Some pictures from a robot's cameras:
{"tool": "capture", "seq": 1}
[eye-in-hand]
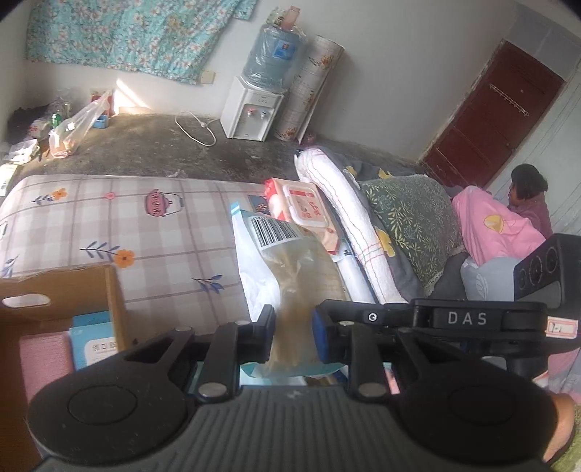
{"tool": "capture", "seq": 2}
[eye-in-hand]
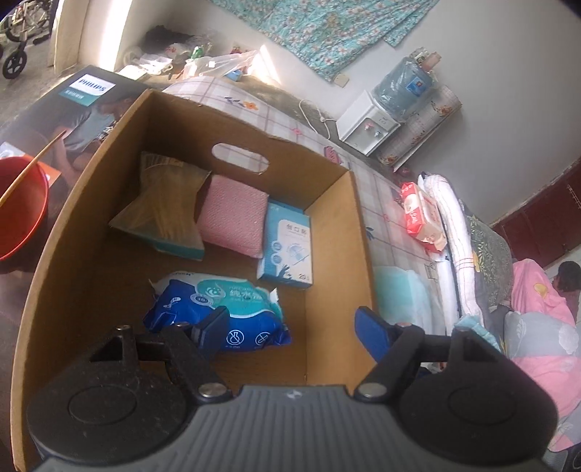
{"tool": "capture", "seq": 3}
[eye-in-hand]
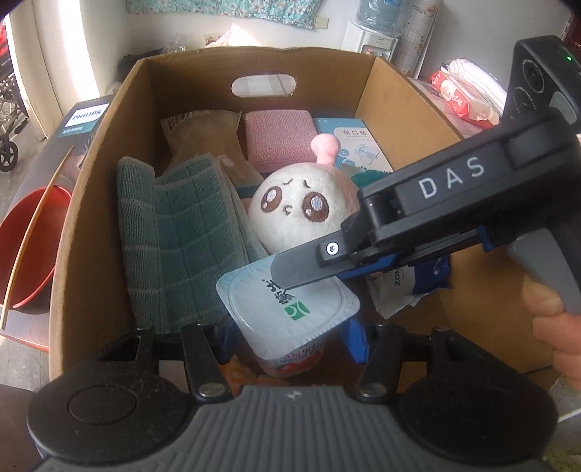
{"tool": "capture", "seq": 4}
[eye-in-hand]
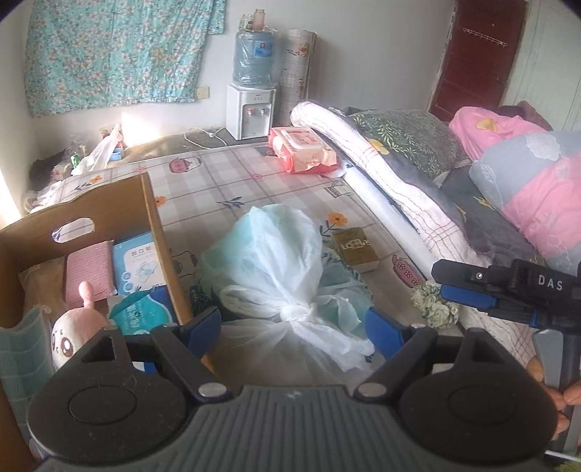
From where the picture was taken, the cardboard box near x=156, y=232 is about 25.6 cm away.
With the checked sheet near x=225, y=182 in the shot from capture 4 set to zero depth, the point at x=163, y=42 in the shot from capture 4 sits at 67.3 cm.
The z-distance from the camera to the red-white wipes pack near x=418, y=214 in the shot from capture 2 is 59.9 cm.
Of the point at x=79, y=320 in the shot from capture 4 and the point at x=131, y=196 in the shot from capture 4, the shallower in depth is the point at x=79, y=320 in the shot from capture 4.
